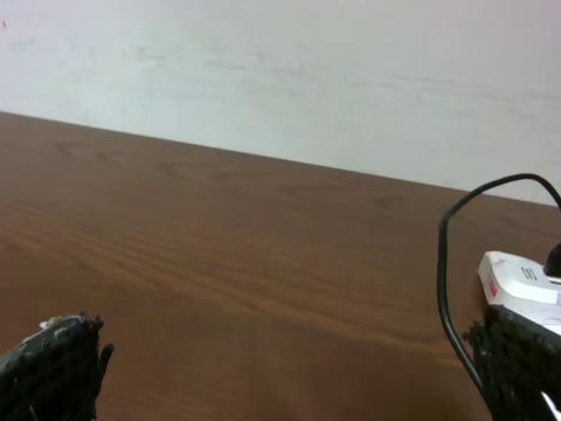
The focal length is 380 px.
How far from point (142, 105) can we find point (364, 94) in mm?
384

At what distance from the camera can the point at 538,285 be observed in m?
0.312

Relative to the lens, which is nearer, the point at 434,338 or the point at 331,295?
the point at 434,338

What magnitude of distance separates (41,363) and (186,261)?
1.069ft

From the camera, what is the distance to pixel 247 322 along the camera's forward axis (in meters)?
0.330

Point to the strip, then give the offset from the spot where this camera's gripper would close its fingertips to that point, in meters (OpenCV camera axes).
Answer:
(533,287), offset (0.210, 0.029, 0.217)

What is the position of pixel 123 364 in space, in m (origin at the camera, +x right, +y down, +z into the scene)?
(-0.119, 0.116, 0.285)

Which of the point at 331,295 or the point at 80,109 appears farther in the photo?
the point at 80,109

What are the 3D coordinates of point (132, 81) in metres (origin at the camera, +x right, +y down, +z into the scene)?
(-0.256, -0.224, 0.651)

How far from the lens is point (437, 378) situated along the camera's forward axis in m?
0.293

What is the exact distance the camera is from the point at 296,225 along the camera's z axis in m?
0.469

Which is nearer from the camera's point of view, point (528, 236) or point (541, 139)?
point (528, 236)

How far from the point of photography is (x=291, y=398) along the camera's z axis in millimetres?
271

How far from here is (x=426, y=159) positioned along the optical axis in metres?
0.592

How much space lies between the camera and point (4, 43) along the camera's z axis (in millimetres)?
680

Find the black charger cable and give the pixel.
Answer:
(444, 268)

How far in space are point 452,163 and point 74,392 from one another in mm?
600

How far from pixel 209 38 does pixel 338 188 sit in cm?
30.7

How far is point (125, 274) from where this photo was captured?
1.221ft
